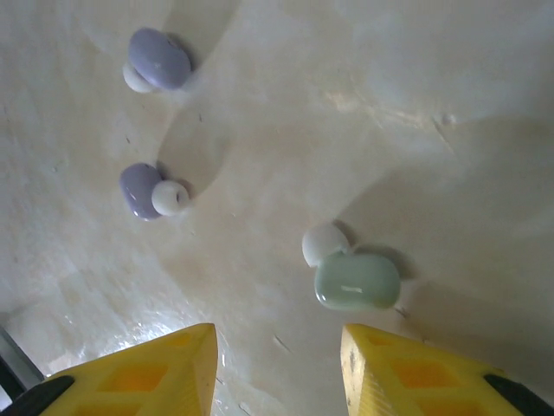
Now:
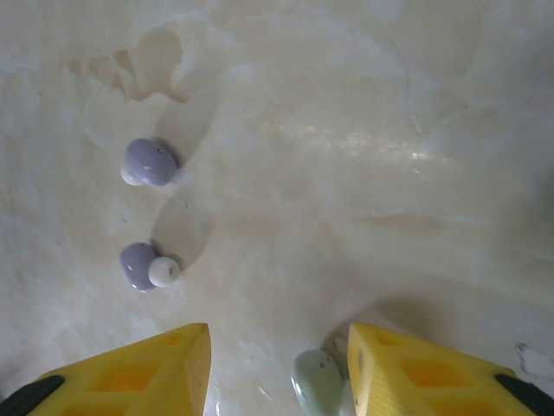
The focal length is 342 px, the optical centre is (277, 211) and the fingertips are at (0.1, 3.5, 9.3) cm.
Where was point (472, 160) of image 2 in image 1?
out of view
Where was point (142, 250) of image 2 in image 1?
[146, 173]
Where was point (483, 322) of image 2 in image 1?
out of view
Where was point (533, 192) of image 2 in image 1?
out of view
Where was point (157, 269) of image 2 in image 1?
[163, 193]
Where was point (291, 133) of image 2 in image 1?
[342, 12]
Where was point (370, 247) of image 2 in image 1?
[434, 163]
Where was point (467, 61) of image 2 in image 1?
out of view
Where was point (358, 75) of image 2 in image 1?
out of view
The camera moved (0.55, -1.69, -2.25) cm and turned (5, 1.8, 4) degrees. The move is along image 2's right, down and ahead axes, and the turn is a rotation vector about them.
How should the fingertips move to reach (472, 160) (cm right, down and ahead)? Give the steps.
In image 1: out of view, so can't triangulate
Estimated depth ≈ 8.4 cm
Right of the camera = (x − centre x) × depth ÷ focal length = (472 − 277) × 8.4 ÷ 342 = 4.8 cm
Down from the camera = (y − centre y) × depth ÷ focal length = (160 − 211) × 8.4 ÷ 342 = -1.3 cm
From the fingertips = (right, down, depth) − fingertips = (4.8, -1.3, 8.4) − (0.1, 3.5, 9.3) = (4.7, -4.8, -0.9) cm
Between the fingers? no
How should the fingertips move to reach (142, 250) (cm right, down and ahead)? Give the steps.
In image 1: (146, 173)
Lens distortion: small
Without the rotation = (146, 173) rotated by (-5, -1.8, -4) degrees = (133, 212)
Shift in y = 212 − 250 = -38 px
Pixels from centre = 212 − 211 = 1 px
Depth = (focal length × move down − pixels from centre × move ahead) ÷ shift = (342 × (-1.69) − 1 × (-2.25)) ÷ (-38) = (-577.98 − (-2.25)) ÷ (-38) = -575.73 ÷ (-38) = 15.2 cm
Right of the camera = (x − centre x) × depth ÷ focal length = (142 − 277) × 15.2 ÷ 342 = -6.0 cm
Down from the camera = (y − centre y) × depth ÷ focal length = (250 − 211) × 15.2 ÷ 342 = 1.7 cm
From the fingertips = (right, down, depth) − fingertips = (-6.0, 1.7, 15.2) − (0.1, 3.5, 9.3) = (-6.1, -1.8, 5.9) cm
Between the fingers? no
